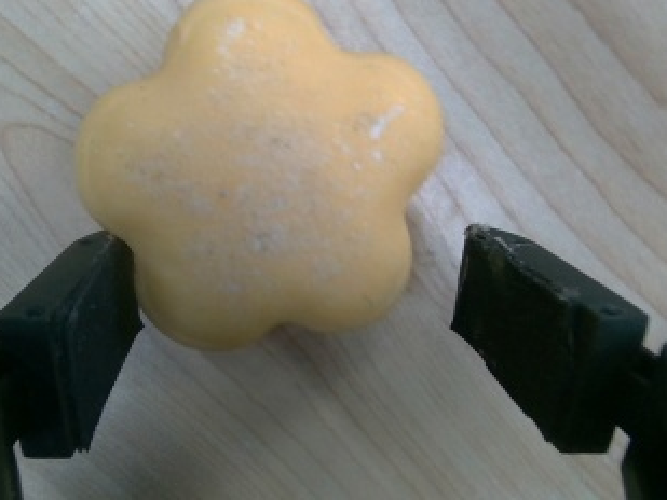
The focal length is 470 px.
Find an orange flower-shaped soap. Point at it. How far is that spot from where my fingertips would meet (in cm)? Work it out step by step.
Where the fingertips would meet: pixel (308, 268), depth ≈ 11.2 cm
Orange flower-shaped soap: pixel (257, 167), depth ≈ 7.0 cm
Forward = object depth - fingertip depth = 7.0 - 11.2 = -4.2 cm
Right of the fingertips ≈ -1.1 cm
Down from the fingertips ≈ -1.8 cm
Total distance = √(forward² + right² + down²) = √((-4.2)² + (-1.1)² + (-1.8)²) = 4.7 cm
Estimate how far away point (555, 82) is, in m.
0.109
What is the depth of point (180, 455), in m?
0.120
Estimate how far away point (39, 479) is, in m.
0.118
